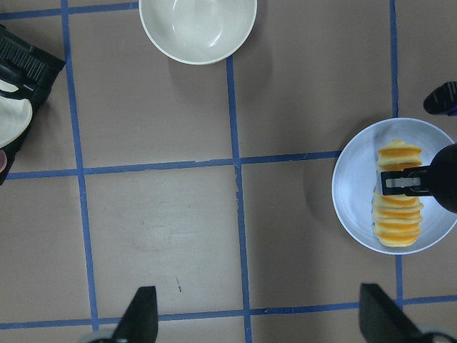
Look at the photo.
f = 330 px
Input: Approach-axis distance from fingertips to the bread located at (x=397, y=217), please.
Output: Something like 31.2 cm.
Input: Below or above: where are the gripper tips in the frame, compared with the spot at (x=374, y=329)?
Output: In the frame, the gripper tips are above the spot at (x=374, y=329).
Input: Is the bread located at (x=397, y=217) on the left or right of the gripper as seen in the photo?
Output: That's right.
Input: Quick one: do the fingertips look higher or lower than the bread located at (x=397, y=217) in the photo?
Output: In the photo, the fingertips appear lower than the bread located at (x=397, y=217).
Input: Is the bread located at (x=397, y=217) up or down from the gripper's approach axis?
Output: Move the gripper down.
